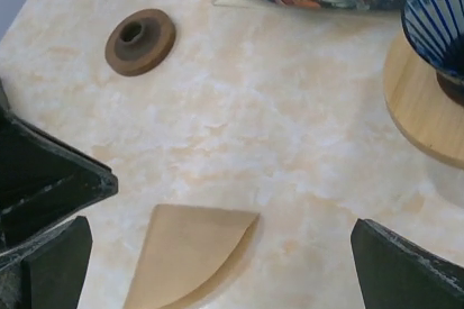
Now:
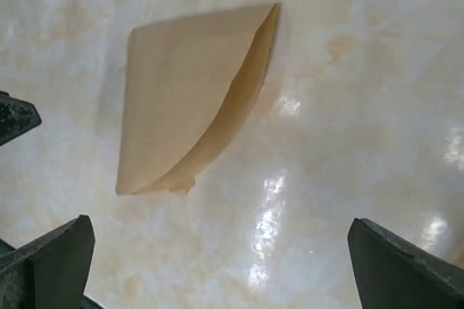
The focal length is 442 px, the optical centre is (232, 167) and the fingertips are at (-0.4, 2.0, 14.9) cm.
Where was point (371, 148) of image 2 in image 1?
[300, 308]
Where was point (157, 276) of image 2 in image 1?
out of view
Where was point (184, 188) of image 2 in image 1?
out of view
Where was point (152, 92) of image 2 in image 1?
[167, 248]
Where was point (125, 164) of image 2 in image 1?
[134, 291]
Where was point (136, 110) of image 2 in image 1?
[152, 257]
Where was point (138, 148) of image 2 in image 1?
[147, 282]
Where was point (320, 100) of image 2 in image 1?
[275, 274]
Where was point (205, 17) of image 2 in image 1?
[211, 210]
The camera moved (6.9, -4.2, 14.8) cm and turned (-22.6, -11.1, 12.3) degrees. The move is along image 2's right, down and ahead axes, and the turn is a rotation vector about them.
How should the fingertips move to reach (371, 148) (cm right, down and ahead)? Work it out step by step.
In image 1: (300, 308)
Lens distortion: small
Corrected for the turn = (300, 308) rotated by (22.6, 11.1, -12.3) degrees = (398, 105)
Shift in y = 105 - 148 = -43 px
Pixels from centre = 105 - 167 = -62 px
Depth = (focal length * move down - pixels from centre * move ahead) / shift = (442 * (-4.2) - (-62) * 14.8) / (-43) = (-1856.4 - (-917.6)) / (-43) = -938.8 / (-43) = 21.8 cm
Right of the camera = (x - centre x) * depth / focal length = (371 - 232) * 21.8 / 442 = 6.9 cm
Down from the camera = (y - centre y) * depth / focal length = (148 - 167) * 21.8 / 442 = -0.9 cm
Offset = (right, down, depth) - fingertips = (6.9, -0.9, 21.8) - (-0.4, 2.0, 14.9) = (7.3, -2.9, 6.9) cm
Between the fingers? no
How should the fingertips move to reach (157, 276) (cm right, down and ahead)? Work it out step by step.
In image 1: out of view, so can't triangulate
Depth by eye: about 29.9 cm
Right of the camera = (x - centre x) * depth / focal length = (157 - 232) * 29.9 / 442 = -5.1 cm
Down from the camera = (y - centre y) * depth / focal length = (276 - 167) * 29.9 / 442 = 7.4 cm
Offset = (right, down, depth) - fingertips = (-5.1, 7.4, 29.9) - (-0.4, 2.0, 14.9) = (-4.7, 5.4, 15.0) cm
Between the fingers? no
